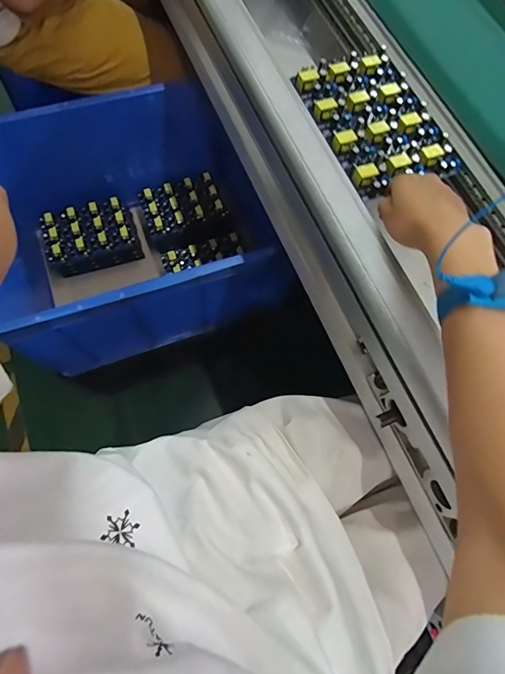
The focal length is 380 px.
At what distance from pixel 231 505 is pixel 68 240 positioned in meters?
0.70

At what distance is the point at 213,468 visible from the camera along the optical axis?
1.347 feet

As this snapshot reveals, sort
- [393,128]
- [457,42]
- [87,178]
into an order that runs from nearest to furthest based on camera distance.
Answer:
[393,128]
[87,178]
[457,42]

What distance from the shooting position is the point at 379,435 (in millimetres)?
466

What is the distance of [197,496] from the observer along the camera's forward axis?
0.40m

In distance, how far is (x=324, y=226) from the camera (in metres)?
0.39

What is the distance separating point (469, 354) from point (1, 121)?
81.5 cm

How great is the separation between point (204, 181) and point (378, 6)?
61.1cm

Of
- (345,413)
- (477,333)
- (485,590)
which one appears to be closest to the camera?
(485,590)

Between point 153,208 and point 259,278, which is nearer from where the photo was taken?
point 259,278

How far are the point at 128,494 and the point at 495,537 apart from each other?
0.27 m

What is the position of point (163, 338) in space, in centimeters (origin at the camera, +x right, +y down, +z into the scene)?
(-18.9, 0.3, 79.7)

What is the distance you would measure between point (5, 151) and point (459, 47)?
3.642 ft

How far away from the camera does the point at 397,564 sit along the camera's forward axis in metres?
0.41

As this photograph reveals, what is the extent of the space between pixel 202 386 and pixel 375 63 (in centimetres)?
88.5

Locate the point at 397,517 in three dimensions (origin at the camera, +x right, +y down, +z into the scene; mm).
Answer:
(175, 219, 457)

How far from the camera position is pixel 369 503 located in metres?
0.48

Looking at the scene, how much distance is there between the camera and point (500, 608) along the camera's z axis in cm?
18.1

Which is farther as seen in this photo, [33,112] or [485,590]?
[33,112]

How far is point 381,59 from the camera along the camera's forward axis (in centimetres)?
46.1

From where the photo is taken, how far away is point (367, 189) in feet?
1.33

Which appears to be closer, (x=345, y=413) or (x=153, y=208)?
(x=345, y=413)

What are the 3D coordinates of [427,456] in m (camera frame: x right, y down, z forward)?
(0.177, 0.121, 0.381)
